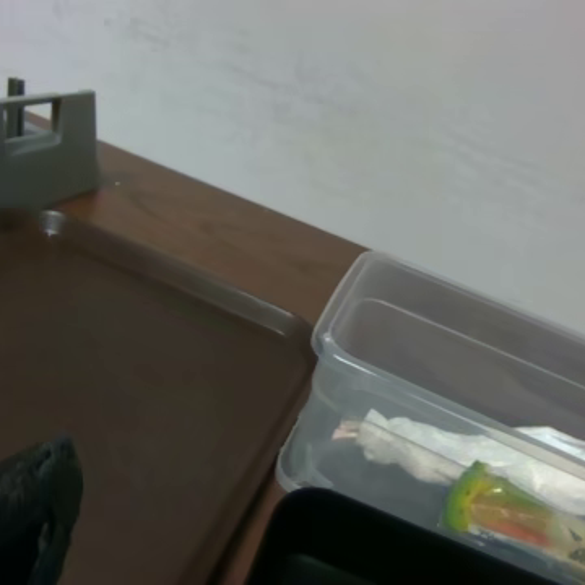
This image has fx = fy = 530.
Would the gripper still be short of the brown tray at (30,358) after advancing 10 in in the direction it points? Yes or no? No.
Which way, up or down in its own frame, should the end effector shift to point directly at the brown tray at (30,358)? Down.
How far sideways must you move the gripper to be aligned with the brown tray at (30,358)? 18.7 cm left.
